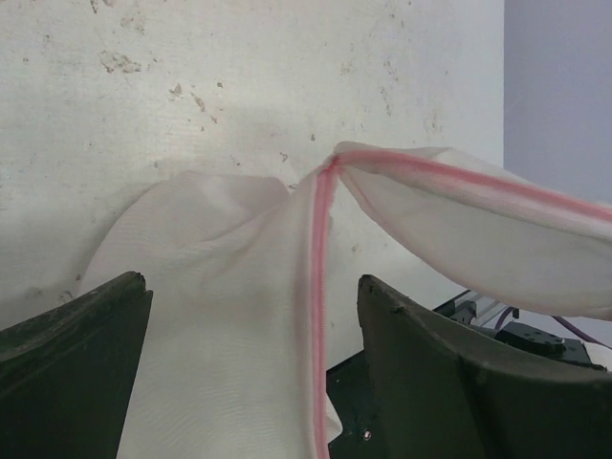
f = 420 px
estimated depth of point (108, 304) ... 11 cm
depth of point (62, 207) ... 19 cm
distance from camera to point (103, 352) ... 10 cm
